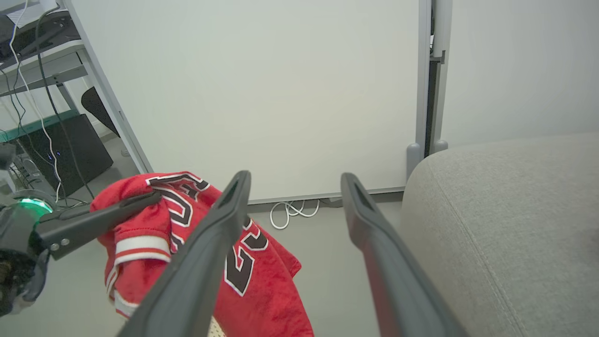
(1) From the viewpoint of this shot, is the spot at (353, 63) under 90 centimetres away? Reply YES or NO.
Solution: YES
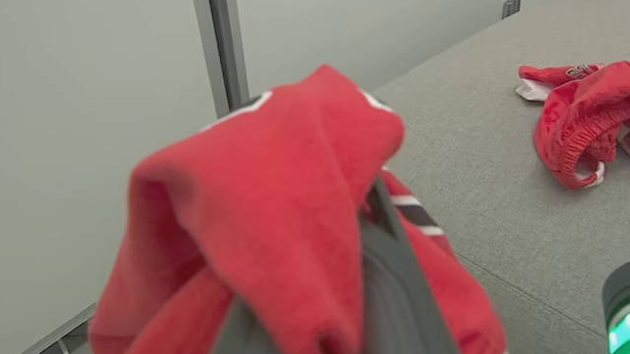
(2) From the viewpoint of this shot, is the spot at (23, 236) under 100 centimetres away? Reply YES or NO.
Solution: YES
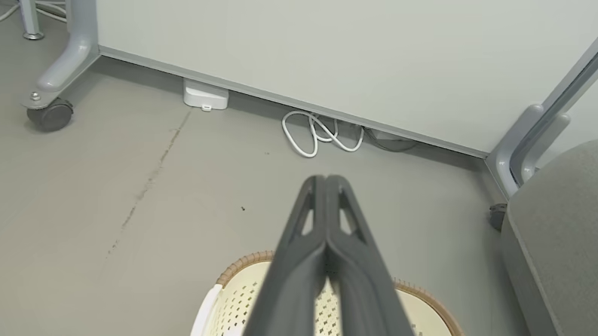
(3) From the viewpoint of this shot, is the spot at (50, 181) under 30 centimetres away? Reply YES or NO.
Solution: NO
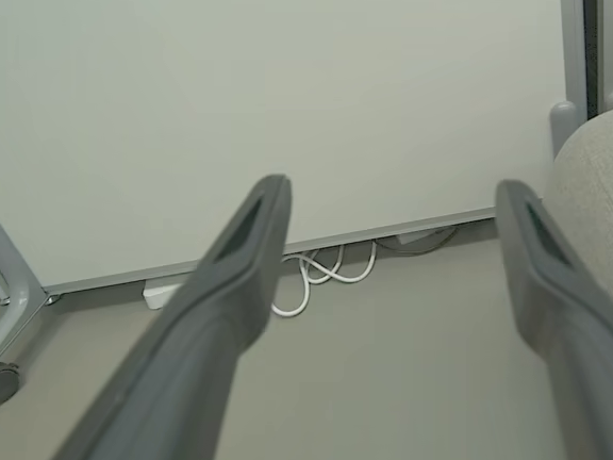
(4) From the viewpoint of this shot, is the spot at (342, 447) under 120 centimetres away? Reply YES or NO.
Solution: YES
